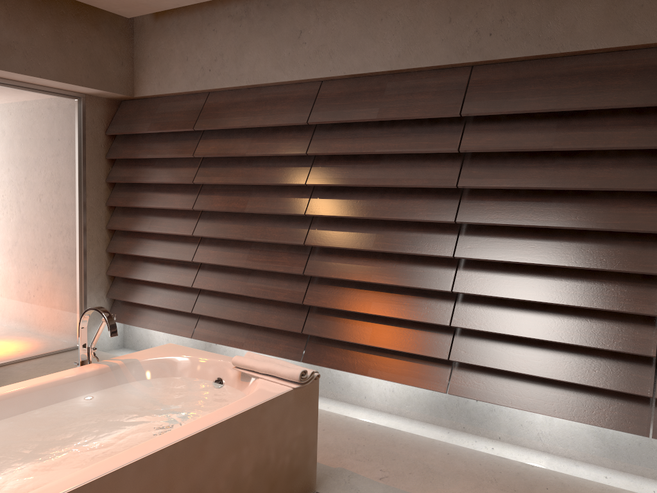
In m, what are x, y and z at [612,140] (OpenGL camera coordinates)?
(1.32, 0.49, -2.65)

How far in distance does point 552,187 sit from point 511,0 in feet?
3.26

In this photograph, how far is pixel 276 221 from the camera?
12.4 ft

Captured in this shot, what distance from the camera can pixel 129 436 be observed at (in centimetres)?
196

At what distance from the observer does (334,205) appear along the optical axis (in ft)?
11.5

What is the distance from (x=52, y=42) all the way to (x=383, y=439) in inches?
133

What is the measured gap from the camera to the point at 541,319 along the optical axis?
2.90 m

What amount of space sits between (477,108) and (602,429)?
5.78 feet

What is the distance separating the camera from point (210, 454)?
6.10ft

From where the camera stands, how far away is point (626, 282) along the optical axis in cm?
270

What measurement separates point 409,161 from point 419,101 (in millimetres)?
335

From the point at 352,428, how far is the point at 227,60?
2.58 metres

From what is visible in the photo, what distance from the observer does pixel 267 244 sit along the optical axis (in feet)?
12.7

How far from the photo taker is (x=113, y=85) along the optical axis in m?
4.31

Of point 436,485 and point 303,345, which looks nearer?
point 436,485

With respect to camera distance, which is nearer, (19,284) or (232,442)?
(232,442)

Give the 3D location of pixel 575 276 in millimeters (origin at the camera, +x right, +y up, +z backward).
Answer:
(1225, -148, -2824)

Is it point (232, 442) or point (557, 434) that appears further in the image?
point (557, 434)

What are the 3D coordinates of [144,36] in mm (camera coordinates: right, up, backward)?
(-1421, 1618, -4382)

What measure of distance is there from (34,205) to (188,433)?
3.05m

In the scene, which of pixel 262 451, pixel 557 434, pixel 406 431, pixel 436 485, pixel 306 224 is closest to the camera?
pixel 262 451

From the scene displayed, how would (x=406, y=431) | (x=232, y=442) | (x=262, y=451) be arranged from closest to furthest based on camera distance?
(x=232, y=442)
(x=262, y=451)
(x=406, y=431)

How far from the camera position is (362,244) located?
3387 mm
